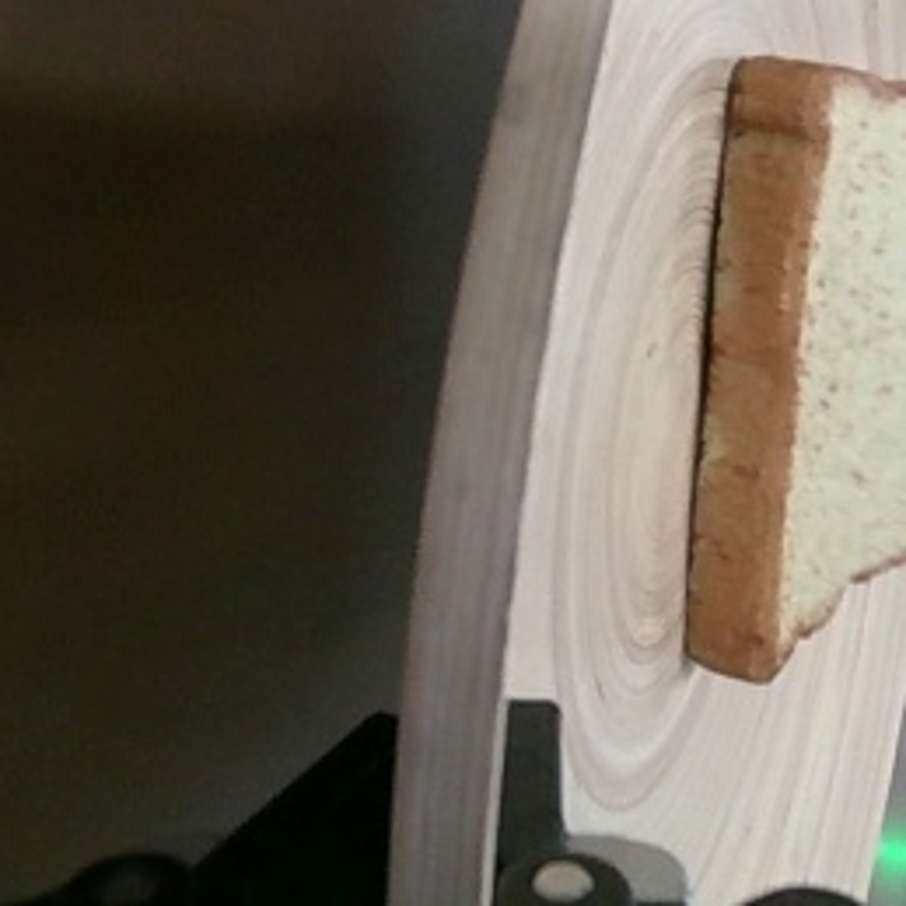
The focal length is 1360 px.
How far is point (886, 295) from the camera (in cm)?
21.6
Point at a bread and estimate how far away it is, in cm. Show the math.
Position in the image: (879, 201)
Endpoints: (845, 586), (888, 84)
Span in the image = √((888 − 845)² + (586 − 84)²) = 504 px
True span ≈ 8.2 cm
Depth = focal length × true span / span in the image = 1360 × 8.2 / 504 = 22.1 cm
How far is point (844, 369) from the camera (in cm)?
20.9
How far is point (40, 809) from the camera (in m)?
0.188
